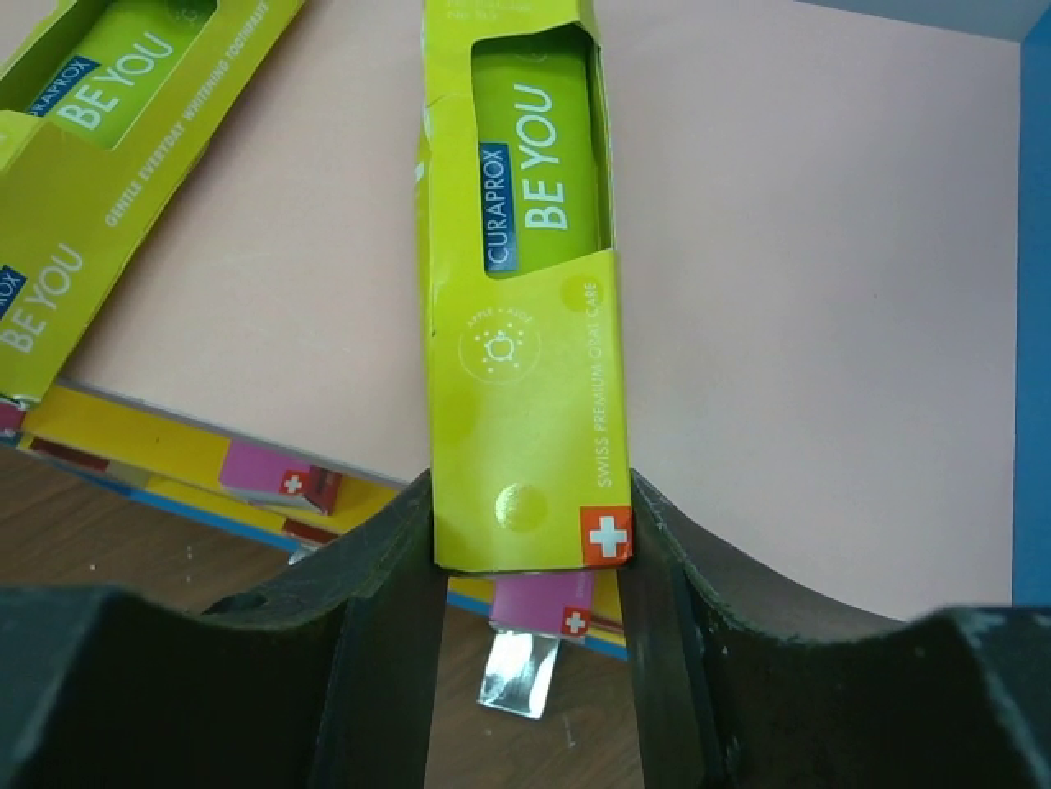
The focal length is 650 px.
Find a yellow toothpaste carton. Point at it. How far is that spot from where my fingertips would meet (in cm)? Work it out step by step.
Where the fingertips would meet: at (532, 482), depth ≈ 14.9 cm
Yellow toothpaste carton: at (513, 168), depth ≈ 14.0 cm
Forward = object depth - fingertip depth = 14.0 - 14.9 = -0.9 cm
Right of the fingertips ≈ -0.4 cm
Down from the fingertips ≈ -6.9 cm
Total distance = √(forward² + right² + down²) = √((-0.9)² + (-0.4)² + (-6.9)²) = 7.0 cm
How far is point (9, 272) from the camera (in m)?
0.146
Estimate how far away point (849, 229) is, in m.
0.183
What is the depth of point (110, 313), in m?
0.173
